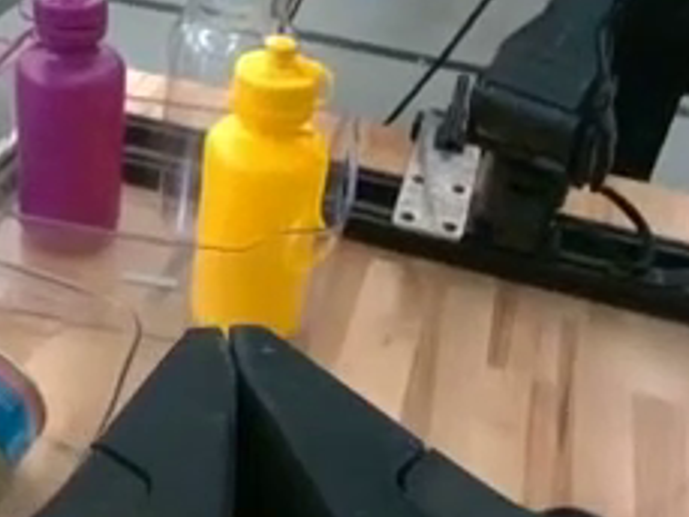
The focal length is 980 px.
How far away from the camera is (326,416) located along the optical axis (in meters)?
0.08

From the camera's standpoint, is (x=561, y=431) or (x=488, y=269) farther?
(x=488, y=269)

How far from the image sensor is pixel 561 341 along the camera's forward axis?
0.68 meters

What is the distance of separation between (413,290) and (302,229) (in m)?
0.15

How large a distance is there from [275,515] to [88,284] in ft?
1.90

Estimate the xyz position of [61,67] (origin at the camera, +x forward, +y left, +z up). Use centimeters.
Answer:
(58.8, 17.8, 12.0)

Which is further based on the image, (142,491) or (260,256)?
(260,256)

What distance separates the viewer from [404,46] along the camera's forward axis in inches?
120.83

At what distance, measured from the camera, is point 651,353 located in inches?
27.06

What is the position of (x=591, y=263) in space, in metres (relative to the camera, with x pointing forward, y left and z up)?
(0.724, -0.164, -0.002)

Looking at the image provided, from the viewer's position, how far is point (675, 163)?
8.578 feet

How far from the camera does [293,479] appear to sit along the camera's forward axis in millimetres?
78

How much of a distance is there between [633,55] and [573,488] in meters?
0.52

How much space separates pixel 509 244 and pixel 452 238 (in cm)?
3.9

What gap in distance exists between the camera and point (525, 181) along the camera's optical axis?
0.69 m

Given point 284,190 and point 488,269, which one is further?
point 488,269

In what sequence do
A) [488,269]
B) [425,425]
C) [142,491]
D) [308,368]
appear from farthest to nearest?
[488,269] > [425,425] > [308,368] > [142,491]

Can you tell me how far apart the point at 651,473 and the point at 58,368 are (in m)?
0.34

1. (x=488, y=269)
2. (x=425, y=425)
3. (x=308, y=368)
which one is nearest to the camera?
(x=308, y=368)

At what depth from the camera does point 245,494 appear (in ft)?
0.30

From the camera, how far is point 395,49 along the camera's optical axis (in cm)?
304.0

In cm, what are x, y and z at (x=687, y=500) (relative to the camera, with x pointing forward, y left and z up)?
(59.1, -18.1, -13.1)

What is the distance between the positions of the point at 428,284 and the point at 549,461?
0.522 feet
